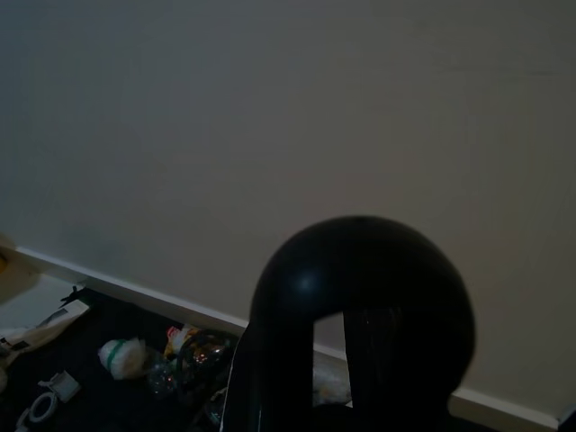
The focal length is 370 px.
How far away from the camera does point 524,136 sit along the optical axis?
0.939 ft

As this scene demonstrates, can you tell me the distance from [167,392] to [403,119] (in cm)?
55.7

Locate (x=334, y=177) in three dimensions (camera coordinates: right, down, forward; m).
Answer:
(0.051, -0.038, 0.378)

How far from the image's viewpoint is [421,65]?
0.925 feet

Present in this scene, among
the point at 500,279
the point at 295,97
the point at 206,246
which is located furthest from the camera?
the point at 206,246

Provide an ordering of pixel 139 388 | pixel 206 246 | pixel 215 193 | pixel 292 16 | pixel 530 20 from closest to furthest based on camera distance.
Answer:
pixel 530 20
pixel 292 16
pixel 215 193
pixel 206 246
pixel 139 388

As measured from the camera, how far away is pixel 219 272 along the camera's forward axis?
571 millimetres

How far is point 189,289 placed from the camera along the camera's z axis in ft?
2.116

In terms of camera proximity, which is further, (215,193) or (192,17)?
(215,193)

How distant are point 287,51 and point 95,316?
2.242 ft

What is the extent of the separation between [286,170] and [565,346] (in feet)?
1.201

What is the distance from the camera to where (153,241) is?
0.590m

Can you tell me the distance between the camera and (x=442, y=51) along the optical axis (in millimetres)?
271

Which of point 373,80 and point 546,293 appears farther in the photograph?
point 546,293

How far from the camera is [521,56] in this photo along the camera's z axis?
25.5 cm

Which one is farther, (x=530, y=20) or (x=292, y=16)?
(x=292, y=16)

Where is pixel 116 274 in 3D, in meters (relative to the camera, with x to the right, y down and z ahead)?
(-0.339, 0.122, 0.730)

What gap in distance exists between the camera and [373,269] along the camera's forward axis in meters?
0.087

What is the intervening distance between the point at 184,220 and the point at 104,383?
35.4 centimetres

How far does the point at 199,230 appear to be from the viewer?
0.522 meters

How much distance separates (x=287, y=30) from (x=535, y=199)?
0.259 meters

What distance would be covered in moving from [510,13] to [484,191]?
14.5 cm

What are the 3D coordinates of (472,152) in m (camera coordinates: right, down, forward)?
(0.162, -0.053, 0.309)
